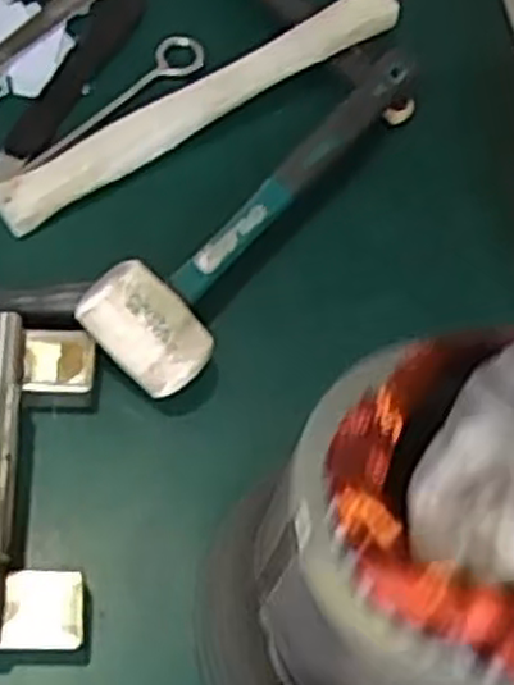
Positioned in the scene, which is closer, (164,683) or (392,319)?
(164,683)

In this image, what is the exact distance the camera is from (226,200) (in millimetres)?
641

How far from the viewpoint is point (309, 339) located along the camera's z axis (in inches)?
23.14

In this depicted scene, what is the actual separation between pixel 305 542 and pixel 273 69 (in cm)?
36.4

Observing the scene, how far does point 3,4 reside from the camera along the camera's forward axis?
670 millimetres

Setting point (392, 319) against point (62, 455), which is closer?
point (62, 455)

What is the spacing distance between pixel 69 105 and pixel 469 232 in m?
0.274

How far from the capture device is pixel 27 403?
544mm

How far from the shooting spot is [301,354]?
1.919 ft

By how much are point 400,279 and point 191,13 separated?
238 millimetres

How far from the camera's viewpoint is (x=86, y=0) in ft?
2.241

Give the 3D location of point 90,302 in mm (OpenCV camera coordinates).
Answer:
(-90, -22, 525)

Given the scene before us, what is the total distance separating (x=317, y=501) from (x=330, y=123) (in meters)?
0.301

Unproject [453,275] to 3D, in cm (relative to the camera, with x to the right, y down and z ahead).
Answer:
(12.0, -4.1, 62.4)

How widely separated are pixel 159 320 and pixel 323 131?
17.4 centimetres

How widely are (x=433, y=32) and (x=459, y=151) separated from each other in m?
0.105

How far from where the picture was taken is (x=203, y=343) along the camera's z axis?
54.2 centimetres

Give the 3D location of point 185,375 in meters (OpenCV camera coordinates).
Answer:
(-0.040, 0.018, 0.537)

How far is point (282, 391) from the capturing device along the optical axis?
1.889 feet

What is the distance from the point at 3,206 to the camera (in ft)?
1.942
